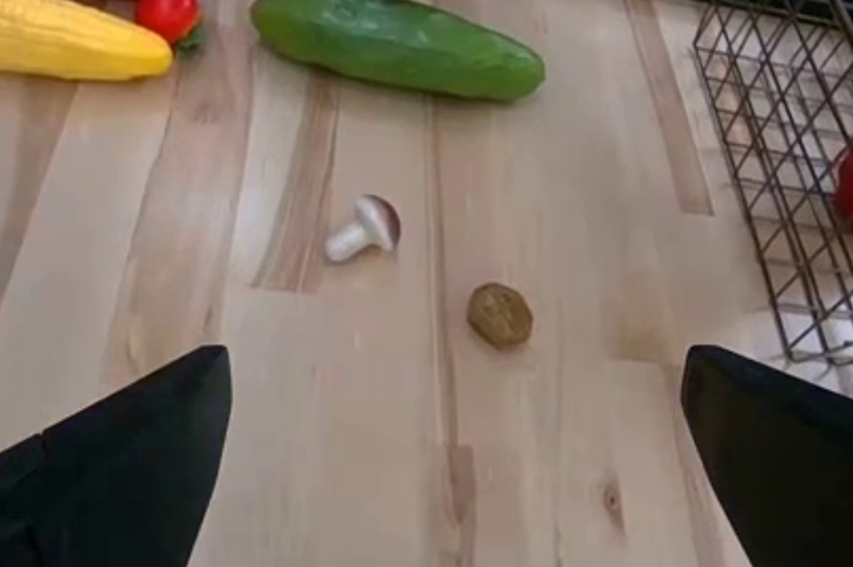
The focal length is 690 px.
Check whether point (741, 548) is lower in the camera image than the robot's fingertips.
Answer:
Yes
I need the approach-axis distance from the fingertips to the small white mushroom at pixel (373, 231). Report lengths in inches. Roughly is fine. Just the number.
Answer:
8
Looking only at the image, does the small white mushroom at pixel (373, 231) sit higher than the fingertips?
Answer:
Yes
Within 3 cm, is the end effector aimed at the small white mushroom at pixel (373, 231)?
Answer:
No
